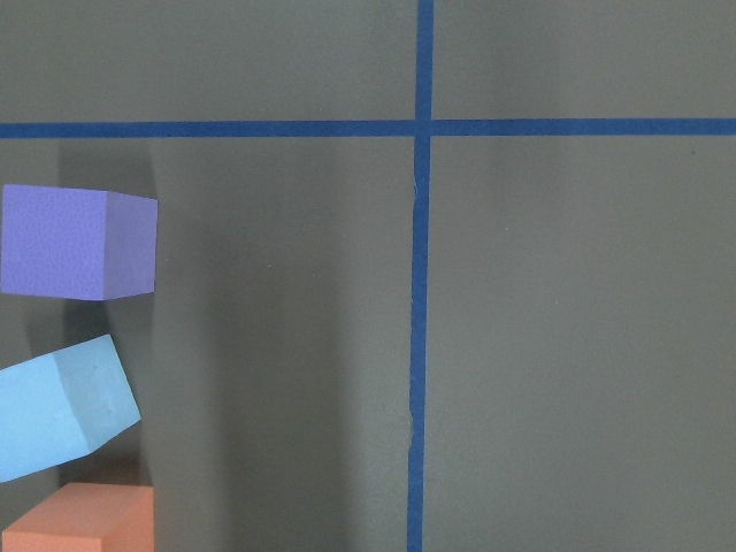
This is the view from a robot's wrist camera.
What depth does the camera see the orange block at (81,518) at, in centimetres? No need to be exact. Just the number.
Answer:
32
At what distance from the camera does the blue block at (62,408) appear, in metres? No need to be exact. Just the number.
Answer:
0.30
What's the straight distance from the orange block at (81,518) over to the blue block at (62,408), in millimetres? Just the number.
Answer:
75
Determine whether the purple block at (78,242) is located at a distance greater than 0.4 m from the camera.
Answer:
no
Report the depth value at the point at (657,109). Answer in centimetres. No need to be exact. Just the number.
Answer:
32
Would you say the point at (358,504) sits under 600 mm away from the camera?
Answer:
yes
